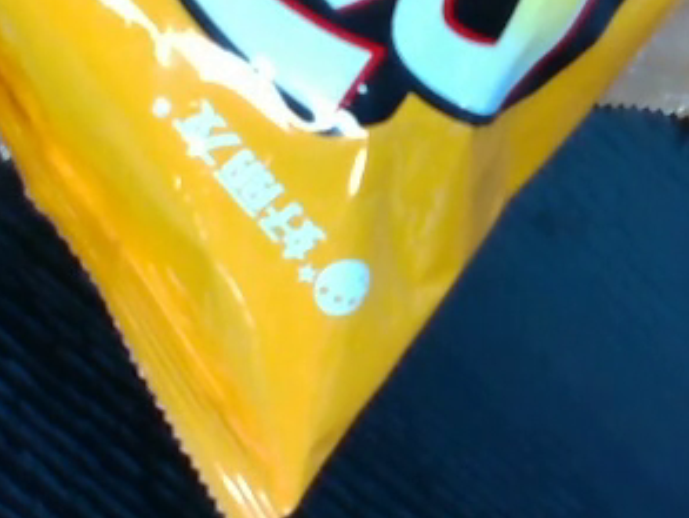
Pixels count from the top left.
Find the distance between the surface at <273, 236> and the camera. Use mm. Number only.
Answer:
226
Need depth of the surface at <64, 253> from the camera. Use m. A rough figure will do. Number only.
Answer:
0.27
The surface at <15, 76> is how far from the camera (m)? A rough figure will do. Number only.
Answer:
0.23
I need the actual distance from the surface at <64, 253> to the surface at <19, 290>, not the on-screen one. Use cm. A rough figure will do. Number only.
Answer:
1
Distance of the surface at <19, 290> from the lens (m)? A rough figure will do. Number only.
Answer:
0.27
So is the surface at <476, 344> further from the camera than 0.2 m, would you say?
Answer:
Yes
